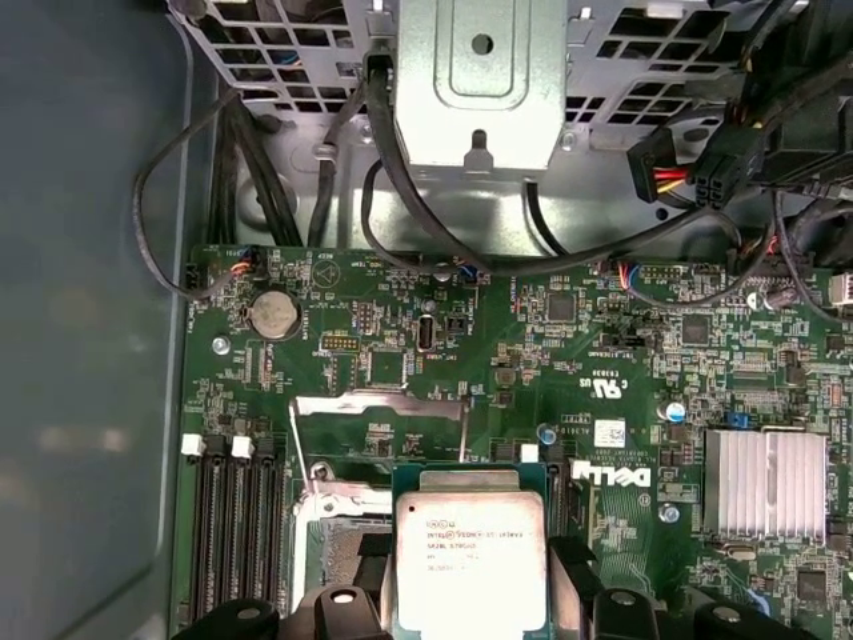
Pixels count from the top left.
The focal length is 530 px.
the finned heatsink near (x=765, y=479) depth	21.7 cm.
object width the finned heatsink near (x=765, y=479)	4.8 cm.
